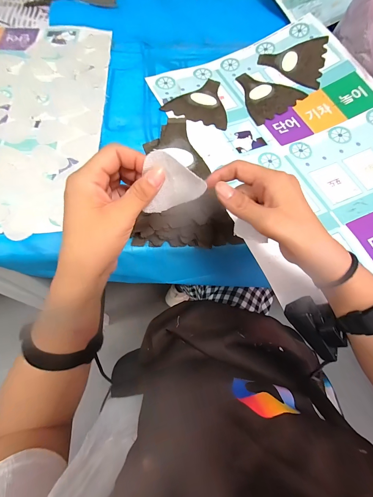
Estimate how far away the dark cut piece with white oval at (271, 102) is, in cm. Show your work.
Opposite edges: (254, 122), (305, 93)
Real span ≈ 11.7 cm
Span in the image = √((305 - 254)² + (122 - 93)²) = 59 px
Focal length ≈ 240 px
Distance = focal length × real span / span in the image = 240 × 11.7 / 59 = 47.6 cm
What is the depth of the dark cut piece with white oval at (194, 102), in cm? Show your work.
Opposite edges: (161, 107), (227, 127)
Real span ≈ 13.3 cm
Span in the image = √((227 - 161)² + (127 - 107)²) = 69 px
Distance = focal length × real span / span in the image = 240 × 13.3 / 69 = 46.3 cm
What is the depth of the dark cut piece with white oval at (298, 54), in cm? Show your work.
Opposite edges: (257, 62), (325, 62)
Real span ≈ 14.0 cm
Span in the image = 325 - 257 = 68 px
Distance = focal length × real span / span in the image = 240 × 14.0 / 68 = 49.4 cm
